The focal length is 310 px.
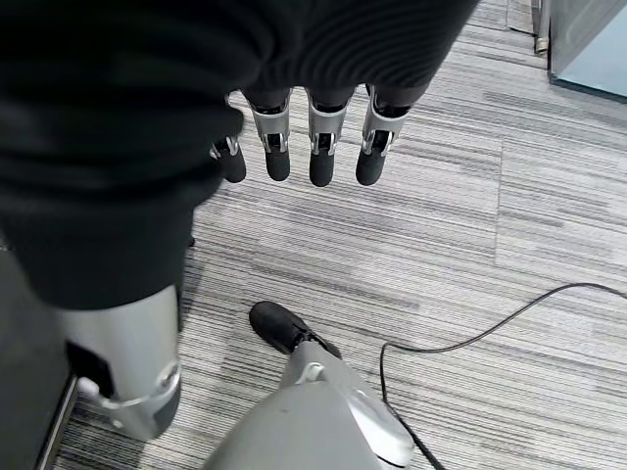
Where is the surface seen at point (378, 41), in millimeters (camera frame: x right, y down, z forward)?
(17, -43, 64)

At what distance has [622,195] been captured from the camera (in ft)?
2.165

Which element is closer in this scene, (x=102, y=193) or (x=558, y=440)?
(x=102, y=193)

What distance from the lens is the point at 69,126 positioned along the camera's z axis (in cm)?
4.7

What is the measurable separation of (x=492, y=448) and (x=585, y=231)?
0.471m

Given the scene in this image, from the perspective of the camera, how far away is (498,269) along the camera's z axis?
2.018ft

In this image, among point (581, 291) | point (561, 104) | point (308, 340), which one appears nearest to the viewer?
point (308, 340)

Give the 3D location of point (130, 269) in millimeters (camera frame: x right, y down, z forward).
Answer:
(-38, 5, 70)

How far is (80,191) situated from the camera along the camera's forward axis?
5.3 cm

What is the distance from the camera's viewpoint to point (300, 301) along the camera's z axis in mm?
605

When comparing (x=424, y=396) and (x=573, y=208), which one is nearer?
(x=424, y=396)

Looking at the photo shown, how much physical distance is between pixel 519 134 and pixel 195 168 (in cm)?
85.5

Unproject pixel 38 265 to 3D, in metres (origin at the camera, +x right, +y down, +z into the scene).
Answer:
(-0.054, 0.003, 0.065)

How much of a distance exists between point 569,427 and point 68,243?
30.17 inches

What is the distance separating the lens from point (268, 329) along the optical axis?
1.849 ft

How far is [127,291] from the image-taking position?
0.245 feet

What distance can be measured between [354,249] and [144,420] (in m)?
0.560

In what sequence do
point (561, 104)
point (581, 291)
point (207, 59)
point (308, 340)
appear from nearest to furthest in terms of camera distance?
point (207, 59), point (308, 340), point (581, 291), point (561, 104)

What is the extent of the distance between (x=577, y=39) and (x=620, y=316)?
1.904 ft

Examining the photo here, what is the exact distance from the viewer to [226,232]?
0.648 m

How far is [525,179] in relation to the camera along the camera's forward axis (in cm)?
67.0

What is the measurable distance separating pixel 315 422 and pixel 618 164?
929 millimetres

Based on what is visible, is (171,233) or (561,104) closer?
(171,233)
